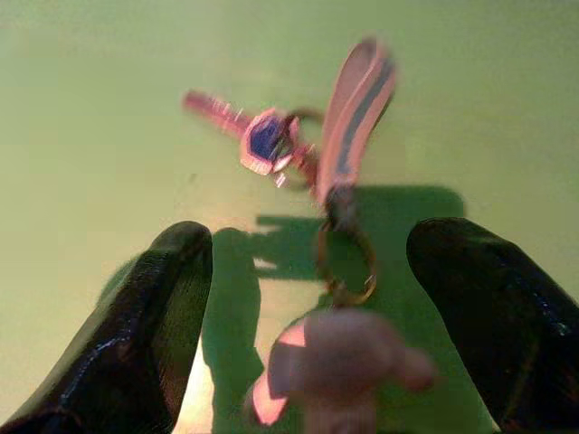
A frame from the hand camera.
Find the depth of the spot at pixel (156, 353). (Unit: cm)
6.2 centimetres
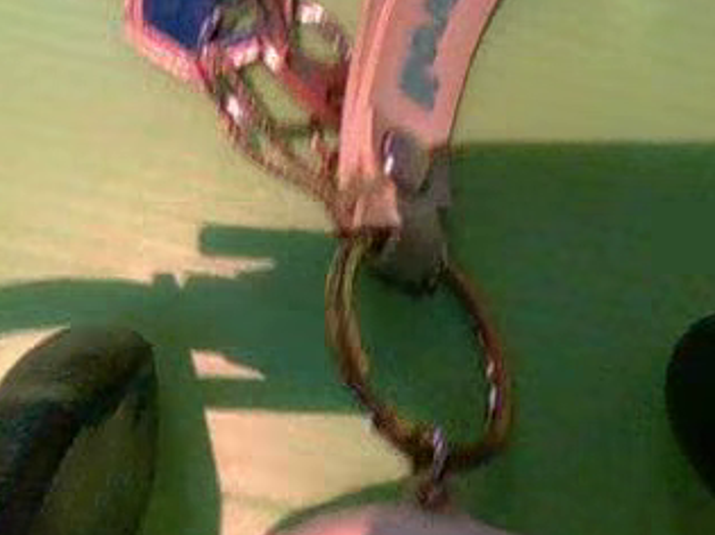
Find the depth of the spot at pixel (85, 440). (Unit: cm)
7.6 centimetres
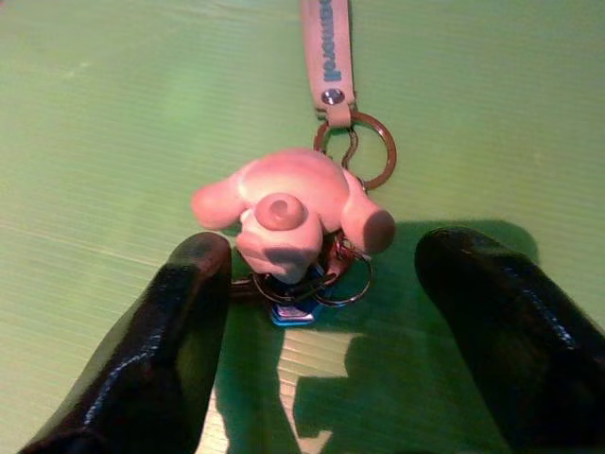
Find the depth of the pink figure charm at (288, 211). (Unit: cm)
9.2 centimetres
